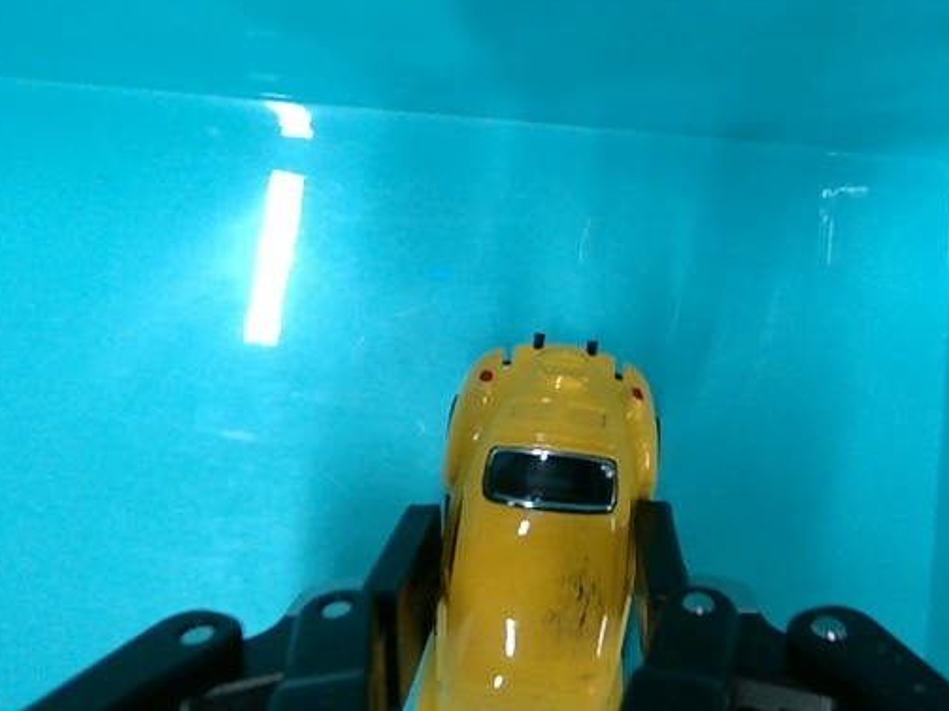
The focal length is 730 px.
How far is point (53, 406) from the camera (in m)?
0.172
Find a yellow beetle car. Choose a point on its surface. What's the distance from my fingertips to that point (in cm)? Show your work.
Where the fingertips would meet: at (535, 542), depth ~ 16.4 cm
Yellow beetle car: at (551, 451), depth ~ 14.7 cm
Ahead = object depth - fingertip depth = 14.7 - 16.4 = -1.7 cm
Right of the fingertips ~ 0.4 cm
Down from the fingertips ~ -2.5 cm
Total distance = sqrt(ahead**2 + right**2 + down**2) = sqrt((-1.7)**2 + 0.4**2 + (-2.5)**2) = 3.0 cm
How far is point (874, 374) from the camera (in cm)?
20.3
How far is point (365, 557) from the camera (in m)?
0.185
